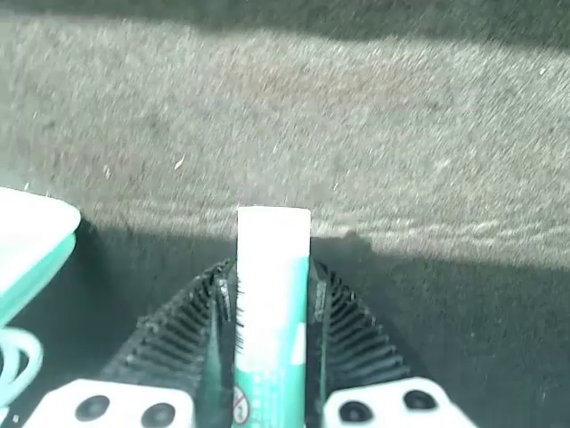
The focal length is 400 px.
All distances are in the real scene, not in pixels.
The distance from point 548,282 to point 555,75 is 112 mm.
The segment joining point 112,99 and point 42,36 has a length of 46 mm.
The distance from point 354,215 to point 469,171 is 64 mm.
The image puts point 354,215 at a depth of 226 mm.
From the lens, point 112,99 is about 216 mm away.
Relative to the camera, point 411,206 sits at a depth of 224 mm.
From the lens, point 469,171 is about 217 mm away.
